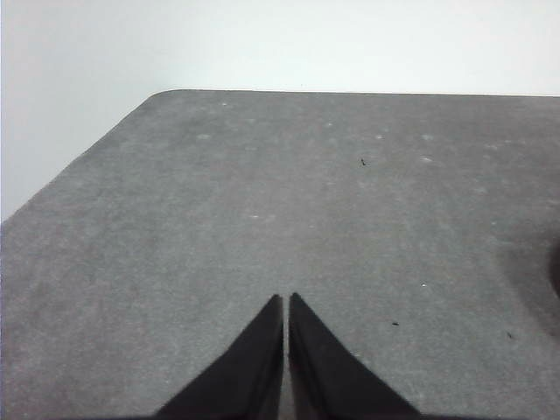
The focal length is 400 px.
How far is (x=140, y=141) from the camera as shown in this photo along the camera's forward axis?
20.47 inches

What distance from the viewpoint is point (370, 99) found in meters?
0.673

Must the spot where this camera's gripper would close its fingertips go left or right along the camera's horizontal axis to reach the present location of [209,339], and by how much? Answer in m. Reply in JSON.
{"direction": "left", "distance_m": 0.050}

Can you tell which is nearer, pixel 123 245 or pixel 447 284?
pixel 447 284

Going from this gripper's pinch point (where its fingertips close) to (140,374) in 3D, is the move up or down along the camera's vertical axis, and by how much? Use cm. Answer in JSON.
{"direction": "down", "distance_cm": 6.7}

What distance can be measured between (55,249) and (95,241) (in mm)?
31

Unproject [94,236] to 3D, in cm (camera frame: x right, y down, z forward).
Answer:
(-16.6, 2.3, 34.7)

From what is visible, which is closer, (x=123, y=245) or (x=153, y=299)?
(x=153, y=299)

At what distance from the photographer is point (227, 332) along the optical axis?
26.0 centimetres

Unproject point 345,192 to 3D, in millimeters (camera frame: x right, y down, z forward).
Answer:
(61, -19, 412)

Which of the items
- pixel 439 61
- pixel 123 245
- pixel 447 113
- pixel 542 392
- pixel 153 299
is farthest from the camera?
pixel 439 61

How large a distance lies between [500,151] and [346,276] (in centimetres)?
31.5

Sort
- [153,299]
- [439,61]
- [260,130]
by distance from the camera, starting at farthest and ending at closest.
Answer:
[439,61] → [260,130] → [153,299]

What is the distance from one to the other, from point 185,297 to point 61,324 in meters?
0.081

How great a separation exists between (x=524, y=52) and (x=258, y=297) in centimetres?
62.9

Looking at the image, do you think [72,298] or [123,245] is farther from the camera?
[123,245]

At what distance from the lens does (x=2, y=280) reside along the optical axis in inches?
11.84

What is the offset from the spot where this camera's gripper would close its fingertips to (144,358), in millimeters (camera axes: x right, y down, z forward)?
(-88, 61, 121)

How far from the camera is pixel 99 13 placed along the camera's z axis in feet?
2.089

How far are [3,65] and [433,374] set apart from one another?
79.7 centimetres

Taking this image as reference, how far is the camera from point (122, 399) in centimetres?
22.2

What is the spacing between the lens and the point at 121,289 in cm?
29.4

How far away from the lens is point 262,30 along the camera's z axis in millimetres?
643

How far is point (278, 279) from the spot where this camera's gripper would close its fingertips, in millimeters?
181

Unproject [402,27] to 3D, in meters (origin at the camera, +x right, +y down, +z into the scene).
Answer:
(0.184, -0.291, 0.634)

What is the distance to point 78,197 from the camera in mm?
401

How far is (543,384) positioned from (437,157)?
0.304 meters
